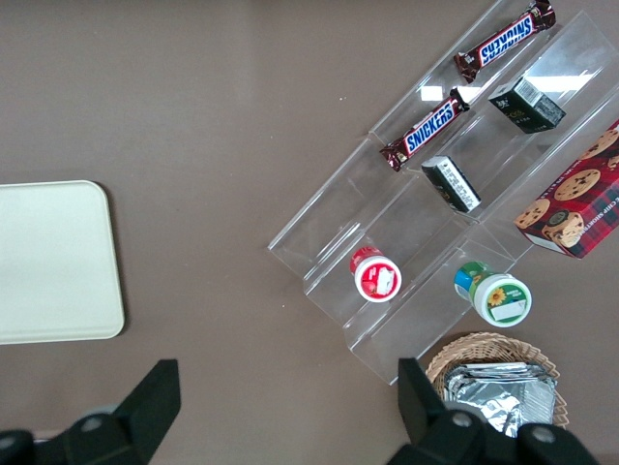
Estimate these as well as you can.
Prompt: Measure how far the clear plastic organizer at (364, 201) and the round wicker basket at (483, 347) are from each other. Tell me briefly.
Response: Approximately 29.7 cm.

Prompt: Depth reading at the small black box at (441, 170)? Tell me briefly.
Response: 43.8 cm, roughly.

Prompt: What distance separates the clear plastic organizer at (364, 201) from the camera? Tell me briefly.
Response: Roughly 59.5 cm from the viewpoint.

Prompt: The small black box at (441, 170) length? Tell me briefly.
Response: Looks like 7.8 cm.

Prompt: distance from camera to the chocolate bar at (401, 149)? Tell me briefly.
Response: 49.4 cm from the camera.

